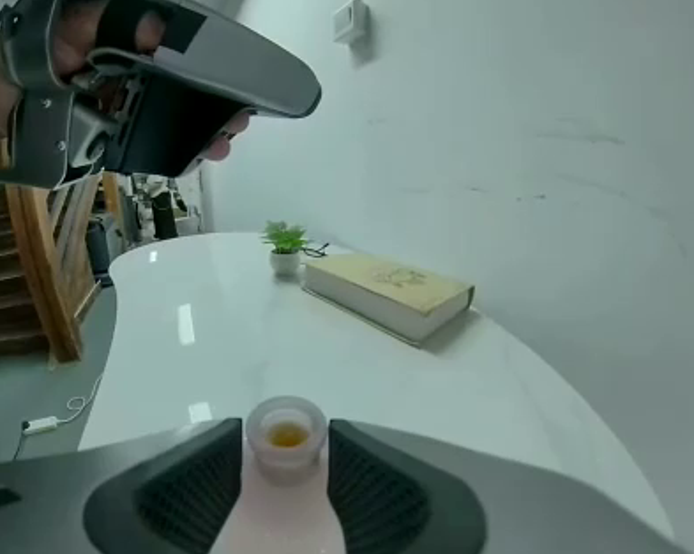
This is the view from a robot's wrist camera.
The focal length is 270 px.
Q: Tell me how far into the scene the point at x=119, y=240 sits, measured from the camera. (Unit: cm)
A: 230.3 centimeters.
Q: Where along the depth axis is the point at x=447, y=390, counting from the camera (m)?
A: 0.245 meters.
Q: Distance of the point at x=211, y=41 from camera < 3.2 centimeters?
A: No.
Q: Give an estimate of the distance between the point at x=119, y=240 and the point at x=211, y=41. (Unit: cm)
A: 336.7 centimeters.
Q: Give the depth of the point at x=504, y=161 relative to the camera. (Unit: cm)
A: 37.0 centimeters.
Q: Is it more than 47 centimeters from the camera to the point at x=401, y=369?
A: No.
